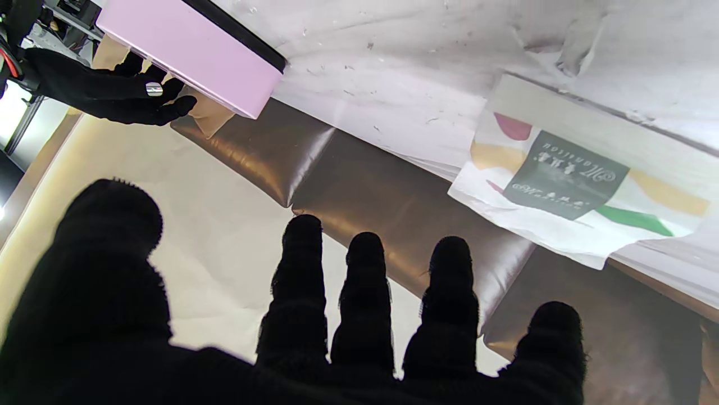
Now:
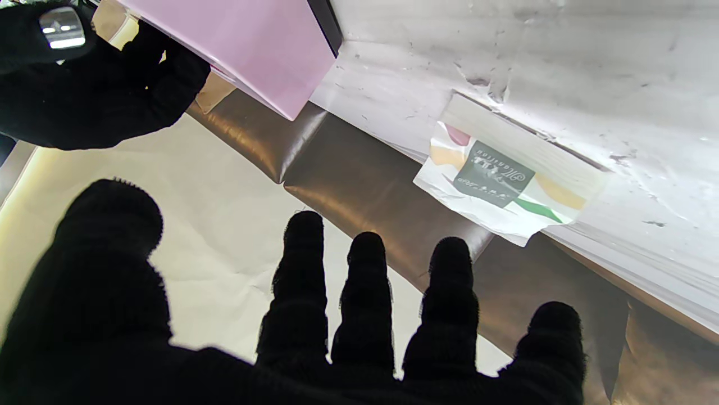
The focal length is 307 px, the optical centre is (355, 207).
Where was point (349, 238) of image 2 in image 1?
hidden
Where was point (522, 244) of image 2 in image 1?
[598, 266]
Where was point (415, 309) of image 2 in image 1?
hidden
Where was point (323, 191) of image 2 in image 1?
[334, 213]
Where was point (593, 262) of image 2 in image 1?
[655, 279]
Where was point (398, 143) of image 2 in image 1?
[415, 156]
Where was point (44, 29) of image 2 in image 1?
out of view
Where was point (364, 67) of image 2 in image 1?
[379, 60]
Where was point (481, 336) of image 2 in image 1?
hidden
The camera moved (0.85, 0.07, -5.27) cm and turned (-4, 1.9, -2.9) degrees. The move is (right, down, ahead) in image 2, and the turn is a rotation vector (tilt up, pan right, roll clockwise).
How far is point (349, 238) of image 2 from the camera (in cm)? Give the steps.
In image 1: hidden, so can't triangulate
Estimated depth ≈ 58.0 cm
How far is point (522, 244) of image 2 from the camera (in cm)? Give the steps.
In image 1: (598, 266)
Lens distortion: small
With the camera's turn undone = (598, 266) rotated by (4, -1.9, 2.9) degrees = (576, 254)
Shift in x = 576 - 522 = 54 px
Pixels from centre = 576 - 355 = 221 px
Depth = (focal length · move right - pixels from centre · move ahead) / shift = (307 · 0.85 - 221 · (-5.27)) / 54 = (260.95 - (-1164.67)) / 54 = 1425.62 / 54 = 26.4 cm
